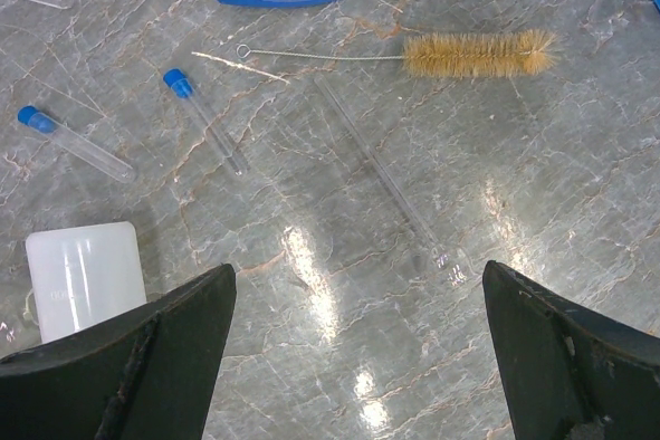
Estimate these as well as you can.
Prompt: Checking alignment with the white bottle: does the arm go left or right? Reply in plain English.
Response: With respect to the fingers, the white bottle is located on the left.

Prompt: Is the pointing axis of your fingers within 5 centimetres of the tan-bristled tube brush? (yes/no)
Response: No

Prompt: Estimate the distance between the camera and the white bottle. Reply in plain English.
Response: The image puts the white bottle at a depth of 26.1 centimetres.

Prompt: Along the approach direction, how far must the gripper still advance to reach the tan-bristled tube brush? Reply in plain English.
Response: The fingertips would draw level with the tan-bristled tube brush after a forward move of 17.2 centimetres.

